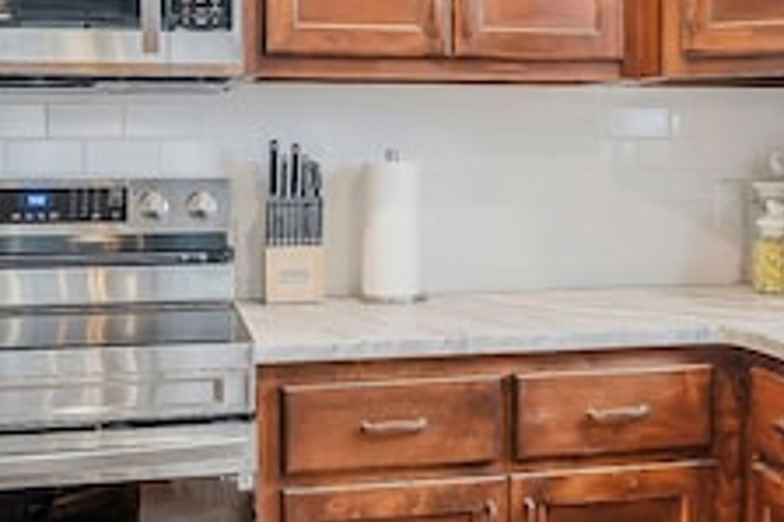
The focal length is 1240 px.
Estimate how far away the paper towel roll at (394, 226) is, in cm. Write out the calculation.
Edge pixels: (390, 149), (390, 303)
Real size ~ 33.3 cm
Size in the image = 303 - 149 = 154 px
Depth = focal length * real size / size in the image = 1240 * 33.3 / 154 = 268.1 cm
